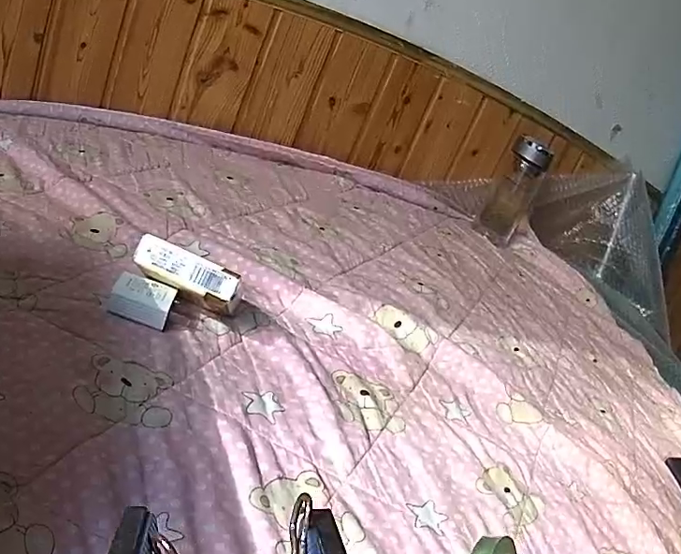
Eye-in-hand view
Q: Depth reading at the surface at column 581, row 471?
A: It's roughly 460 millimetres from the lens.
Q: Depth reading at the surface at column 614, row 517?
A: It's roughly 426 millimetres from the lens.
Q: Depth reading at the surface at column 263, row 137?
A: It's roughly 796 millimetres from the lens.
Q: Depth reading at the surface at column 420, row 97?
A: It's roughly 850 millimetres from the lens.
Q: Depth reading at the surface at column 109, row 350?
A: It's roughly 341 millimetres from the lens.
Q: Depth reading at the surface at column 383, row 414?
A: It's roughly 408 millimetres from the lens.
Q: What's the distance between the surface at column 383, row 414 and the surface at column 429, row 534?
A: It comes to 105 millimetres.
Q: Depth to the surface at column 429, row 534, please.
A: Close to 324 millimetres.
